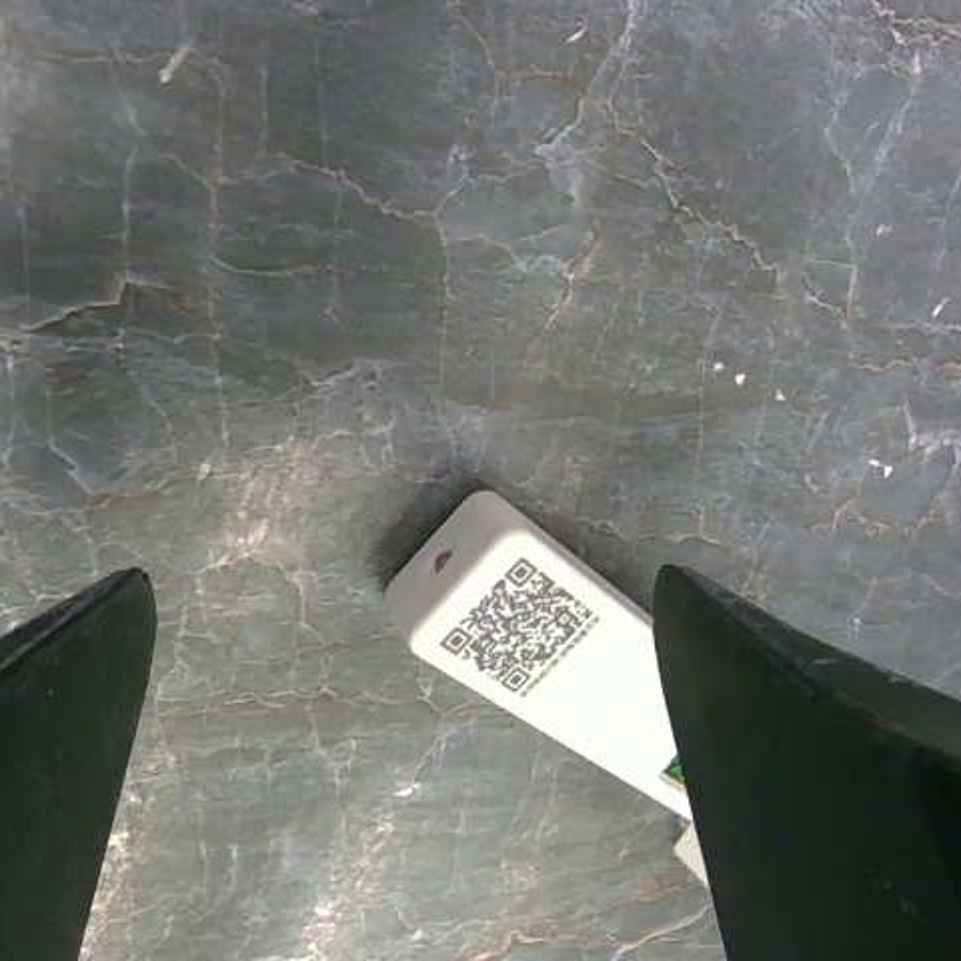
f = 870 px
> What is the forward (approach-axis) distance from the jaw tips to the white remote control near column 513, row 619 in centimeters?
1.3cm.
> Looking at the image, is the white remote control near column 513, row 619 situated on the gripper's left or right?
Right.
